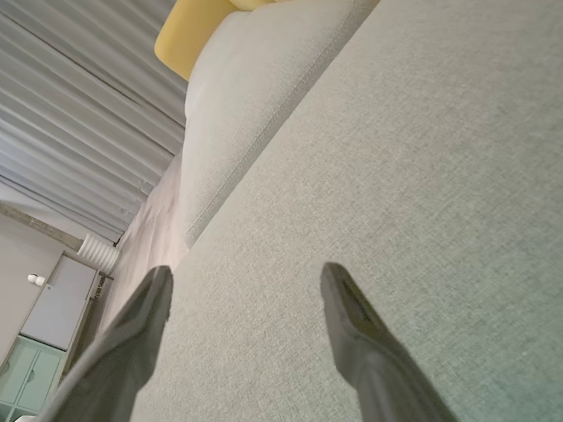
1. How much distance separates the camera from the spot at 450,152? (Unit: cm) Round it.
20 centimetres.
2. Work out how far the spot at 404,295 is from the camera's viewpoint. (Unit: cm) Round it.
18 centimetres.
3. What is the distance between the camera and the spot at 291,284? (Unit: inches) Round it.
9 inches.
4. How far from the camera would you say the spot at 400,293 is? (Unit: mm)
179 millimetres.
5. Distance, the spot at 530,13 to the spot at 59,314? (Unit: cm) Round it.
297 centimetres.
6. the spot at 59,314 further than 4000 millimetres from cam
No.
